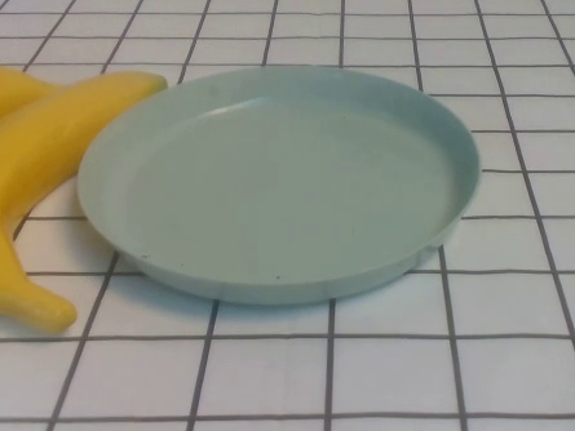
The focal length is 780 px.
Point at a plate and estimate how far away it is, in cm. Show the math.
Location: (269, 186)
Edge pixels: (78, 185), (476, 185)
Apparent span = 476 − 78 = 398 px
Physical span ≈ 18.5 cm
Distance from the camera = focal length × physical span ÷ apparent span = 780 × 18.5 ÷ 398 = 36.3 cm
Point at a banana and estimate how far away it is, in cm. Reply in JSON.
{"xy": [30, 151], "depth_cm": 36.4}
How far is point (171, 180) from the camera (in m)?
0.391
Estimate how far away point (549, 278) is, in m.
0.344
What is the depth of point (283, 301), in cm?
31.8
